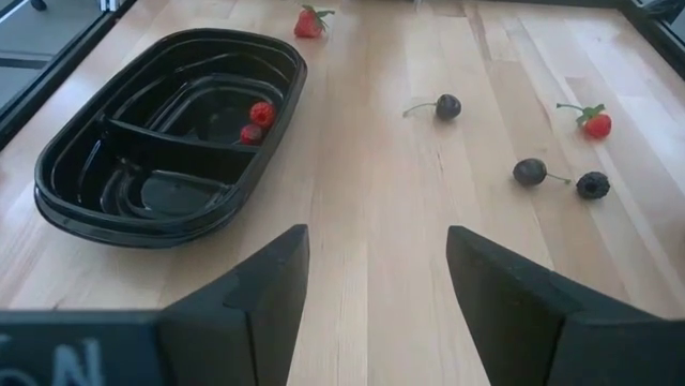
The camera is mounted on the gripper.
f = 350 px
claw alignment to the red berry at <262, 112>: Left 86 mm, up 13 mm.
left/right shift for the black two-compartment tray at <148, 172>: Left 174 mm.
the black two-compartment tray axial distance ahead of gripper: 180 mm.
